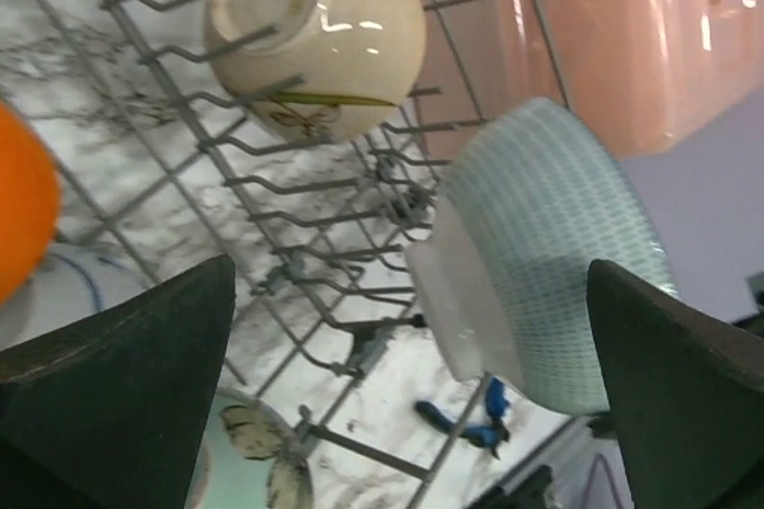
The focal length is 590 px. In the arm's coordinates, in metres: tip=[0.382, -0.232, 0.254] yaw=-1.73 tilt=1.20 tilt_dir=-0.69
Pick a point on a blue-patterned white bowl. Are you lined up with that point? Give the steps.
Blue-patterned white bowl: at (538, 203)
Where the gripper would land if it went straight down: (48, 251)
Offset right in the picture ≈ 0.030 m
Offset up in the picture ≈ 0.017 m
Picture right, in the arm's axes = (cos(yaw), sin(yaw)) = (cos(-1.73), sin(-1.73)) = (-0.159, -0.987)
Picture up, in the arm's axes = (-sin(yaw), cos(yaw)) = (0.987, -0.159)
Move = offset right × picture right + offset up × picture up = 0.030 × (-0.159, -0.987) + 0.017 × (0.987, -0.159) = (0.012, -0.032) m
New position = tip + move = (0.382, -0.232) + (0.012, -0.032) = (0.394, -0.264) m
Length of the move = √(0.012² + (-0.032)²) = 0.034 m
Lined up (within 0.02 m)? 0.034 ≥ 0.02, so no
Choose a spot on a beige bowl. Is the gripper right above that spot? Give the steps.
Beige bowl: at (346, 14)
Where the gripper would land if it went straight down: (48, 251)
Offset right in the picture ≈ 0.069 m
Offset up in the picture ≈ 0.107 m
Picture right, in the arm's axes = (cos(yaw), sin(yaw)) = (cos(-1.73), sin(-1.73)) = (-0.159, -0.987)
Picture up, in the arm's axes = (-sin(yaw), cos(yaw)) = (0.987, -0.159)
Move = offset right × picture right + offset up × picture up = 0.069 × (-0.159, -0.987) + 0.107 × (0.987, -0.159) = (0.095, -0.085) m
New position = tip + move = (0.382, -0.232) + (0.095, -0.085) = (0.477, -0.317) m
Length of the move = √(0.095² + (-0.085)²) = 0.127 m
Lined up (within 0.02 m)? 0.127 ≥ 0.02, so no
